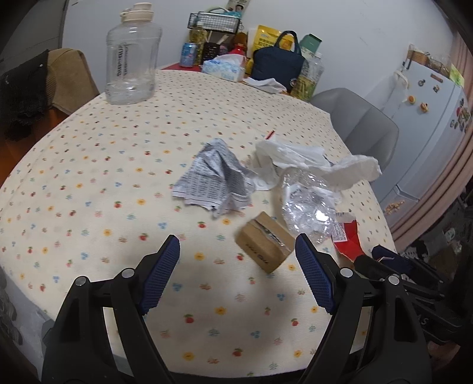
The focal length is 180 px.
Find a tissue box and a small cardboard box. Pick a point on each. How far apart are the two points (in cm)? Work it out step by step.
Tissue box: at (222, 69), depth ≈ 52.3 cm
Small cardboard box: at (263, 239), depth ≈ 14.5 cm
Offset across the image ≈ 45.4 cm
Depth offset = 52.3 − 14.5 = 37.8 cm
Total distance = √(offset across the image² + depth offset²) = √(45.4² + 37.8²) = 59.1 cm
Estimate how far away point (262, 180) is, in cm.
23.5
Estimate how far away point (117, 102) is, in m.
0.286
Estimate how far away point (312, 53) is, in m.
0.738
